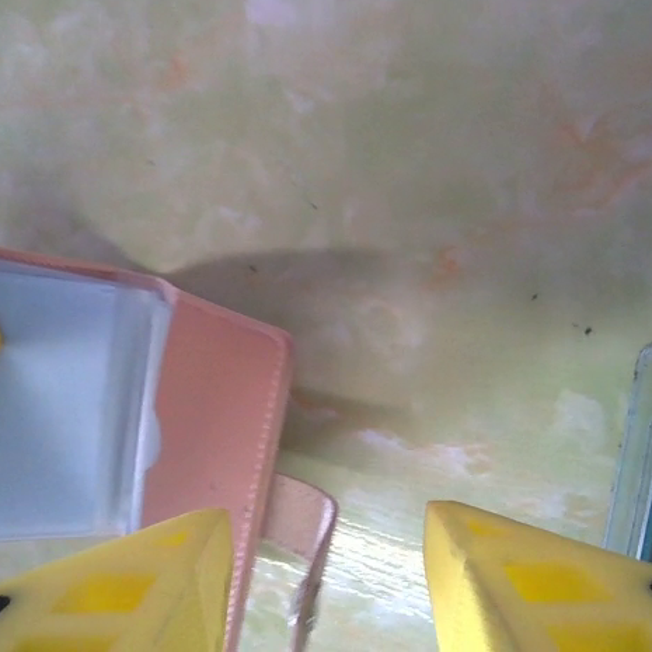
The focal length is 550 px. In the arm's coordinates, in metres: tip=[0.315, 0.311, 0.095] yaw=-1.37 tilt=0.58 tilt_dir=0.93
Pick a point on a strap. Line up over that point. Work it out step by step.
Strap: pixel (302, 512)
Spot straight below the gripper: (433, 429)
Offset right in the picture ~ -0.045 m
Offset up in the picture ~ -0.032 m
Picture right, in the arm's axes = (cos(yaw), sin(yaw)) = (cos(-1.37), sin(-1.37)) = (0.199, -0.980)
Picture up, in the arm's axes = (-sin(yaw), cos(yaw)) = (0.980, 0.199)
Move = offset right * picture right + offset up * picture up = -0.045 * (0.199, -0.980) + (-0.032) * (0.980, 0.199) = (-0.040, 0.038) m
Goal = tip + move = (0.315, 0.311) + (-0.040, 0.038) = (0.275, 0.349) m
Distance to move = sqrt((-0.040)**2 + 0.038**2) = 0.055 m
Lined up before moving (within 0.02 m)? 0.055 >= 0.02, so no
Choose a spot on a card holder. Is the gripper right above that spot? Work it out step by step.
Card holder: pixel (220, 382)
Spot straight below the gripper: (433, 429)
Offset right in the picture ~ -0.063 m
Offset up in the picture ~ 0.015 m
Picture right, in the arm's axes = (cos(yaw), sin(yaw)) = (cos(-1.37), sin(-1.37)) = (0.199, -0.980)
Picture up, in the arm's axes = (-sin(yaw), cos(yaw)) = (0.980, 0.199)
Move = offset right * picture right + offset up * picture up = -0.063 * (0.199, -0.980) + 0.015 * (0.980, 0.199) = (0.002, 0.065) m
Goal = tip + move = (0.315, 0.311) + (0.002, 0.065) = (0.317, 0.376) m
Distance to move = sqrt(0.002**2 + 0.065**2) = 0.065 m
Lined up (within 0.02 m)? 0.065 >= 0.02, so no
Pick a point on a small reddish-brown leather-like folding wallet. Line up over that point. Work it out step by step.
Small reddish-brown leather-like folding wallet: pixel (34, 456)
Spot straight below the gripper: (433, 429)
Offset right in the picture ~ -0.137 m
Offset up in the picture ~ -0.013 m
Picture right, in the arm's axes = (cos(yaw), sin(yaw)) = (cos(-1.37), sin(-1.37)) = (0.199, -0.980)
Picture up, in the arm's axes = (-sin(yaw), cos(yaw)) = (0.980, 0.199)
Move = offset right * picture right + offset up * picture up = -0.137 * (0.199, -0.980) + (-0.013) * (0.980, 0.199) = (-0.040, 0.132) m
Goal = tip + move = (0.315, 0.311) + (-0.040, 0.132) = (0.275, 0.443) m
Distance to move = sqrt((-0.040)**2 + 0.132**2) = 0.138 m
Lined up before moving (within 0.02 m)? 0.138 >= 0.02, so no
